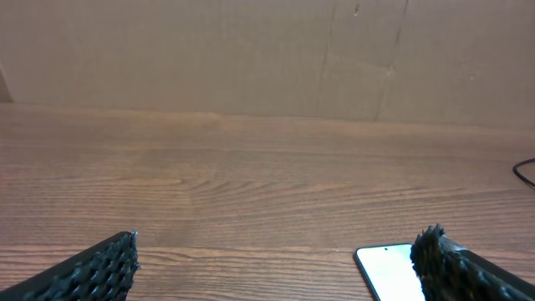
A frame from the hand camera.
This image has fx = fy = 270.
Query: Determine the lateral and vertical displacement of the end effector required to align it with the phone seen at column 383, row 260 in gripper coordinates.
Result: 124 millimetres right, then 160 millimetres down
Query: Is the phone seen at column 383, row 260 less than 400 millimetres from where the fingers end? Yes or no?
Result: yes
